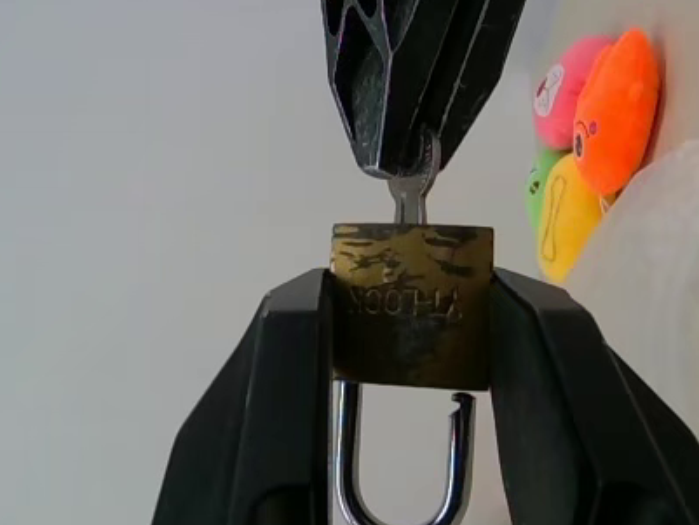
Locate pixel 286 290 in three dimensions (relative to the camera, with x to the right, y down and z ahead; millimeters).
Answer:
(-9, 4, 95)

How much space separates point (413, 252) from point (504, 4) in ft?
0.118

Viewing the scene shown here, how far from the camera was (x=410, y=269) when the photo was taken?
10.1cm

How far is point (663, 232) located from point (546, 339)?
0.250 m

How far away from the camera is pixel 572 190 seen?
49.3 cm

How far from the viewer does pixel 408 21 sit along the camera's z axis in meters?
0.086

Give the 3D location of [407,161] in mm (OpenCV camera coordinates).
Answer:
(8, -14, 95)

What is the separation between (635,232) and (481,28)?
10.35 inches

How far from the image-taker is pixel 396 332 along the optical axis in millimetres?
101

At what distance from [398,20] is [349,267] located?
0.117 ft

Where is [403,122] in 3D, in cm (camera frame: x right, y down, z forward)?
(0.7, -1.8, 8.9)

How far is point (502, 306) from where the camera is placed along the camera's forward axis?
0.093 m

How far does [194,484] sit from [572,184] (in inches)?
18.49

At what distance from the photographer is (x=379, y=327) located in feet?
0.331

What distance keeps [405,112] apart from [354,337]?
0.034 m

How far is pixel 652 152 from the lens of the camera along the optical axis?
434 millimetres

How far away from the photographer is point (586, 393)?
0.069 metres

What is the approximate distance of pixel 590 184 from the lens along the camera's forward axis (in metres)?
0.462
